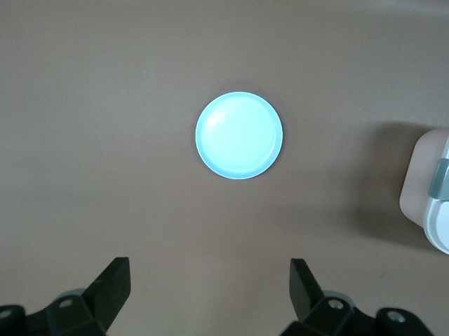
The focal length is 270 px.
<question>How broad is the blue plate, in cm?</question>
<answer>18.7</answer>
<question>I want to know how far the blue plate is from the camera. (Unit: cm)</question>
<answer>59.1</answer>
